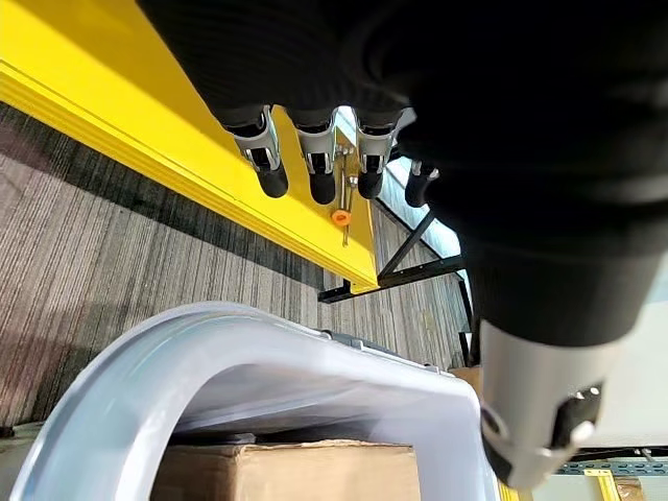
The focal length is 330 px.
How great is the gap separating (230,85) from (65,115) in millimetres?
366

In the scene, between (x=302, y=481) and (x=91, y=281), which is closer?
(x=302, y=481)

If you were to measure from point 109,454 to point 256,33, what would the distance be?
0.329 feet

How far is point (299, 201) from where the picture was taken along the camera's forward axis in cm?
60.3

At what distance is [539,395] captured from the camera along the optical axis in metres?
0.06

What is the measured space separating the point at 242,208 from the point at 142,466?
17.16 inches

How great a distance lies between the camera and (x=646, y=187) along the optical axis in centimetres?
4.6

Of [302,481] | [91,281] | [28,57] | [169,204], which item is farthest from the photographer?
[169,204]

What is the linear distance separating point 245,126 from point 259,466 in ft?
0.68

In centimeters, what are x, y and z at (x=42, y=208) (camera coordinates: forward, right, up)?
(44.8, -41.0, 8.3)

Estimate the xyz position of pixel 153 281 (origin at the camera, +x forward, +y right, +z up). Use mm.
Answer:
(538, -307, -20)

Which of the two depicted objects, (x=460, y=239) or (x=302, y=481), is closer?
(x=460, y=239)

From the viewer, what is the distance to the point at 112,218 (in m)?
0.51

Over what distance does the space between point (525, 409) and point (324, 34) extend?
8.3 cm

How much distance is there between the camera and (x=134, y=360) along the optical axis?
94 mm

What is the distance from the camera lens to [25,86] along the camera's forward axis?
0.960 ft

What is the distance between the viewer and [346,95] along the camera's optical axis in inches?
3.02

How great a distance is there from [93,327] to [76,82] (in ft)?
1.01

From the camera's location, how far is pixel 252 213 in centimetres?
49.8

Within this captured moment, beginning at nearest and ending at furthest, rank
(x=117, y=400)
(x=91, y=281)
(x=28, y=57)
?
1. (x=117, y=400)
2. (x=28, y=57)
3. (x=91, y=281)

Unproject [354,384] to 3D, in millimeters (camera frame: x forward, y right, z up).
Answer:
(188, 7, -67)

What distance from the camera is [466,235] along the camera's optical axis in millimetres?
61
